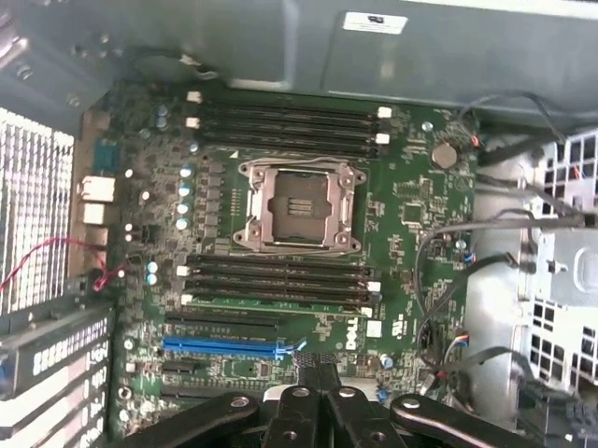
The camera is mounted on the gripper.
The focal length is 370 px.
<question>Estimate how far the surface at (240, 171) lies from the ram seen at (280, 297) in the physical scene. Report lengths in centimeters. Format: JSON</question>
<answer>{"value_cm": 10.7}</answer>
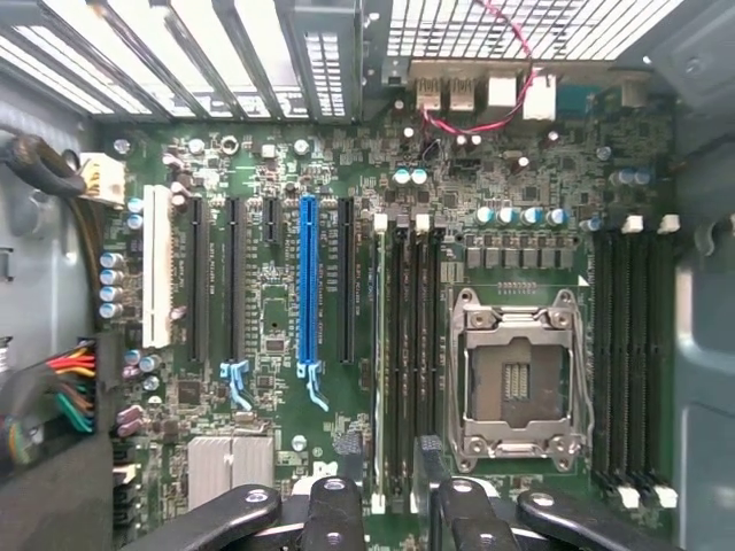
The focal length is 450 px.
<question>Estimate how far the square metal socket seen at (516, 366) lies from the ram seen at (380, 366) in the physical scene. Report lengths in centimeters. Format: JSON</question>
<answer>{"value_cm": 7.9}</answer>
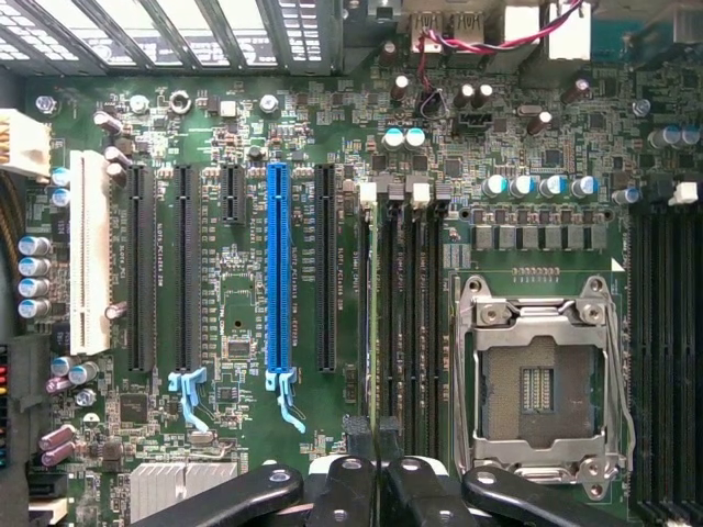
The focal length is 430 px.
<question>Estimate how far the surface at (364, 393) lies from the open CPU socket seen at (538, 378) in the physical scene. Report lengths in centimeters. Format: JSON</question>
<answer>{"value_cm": 7.9}</answer>
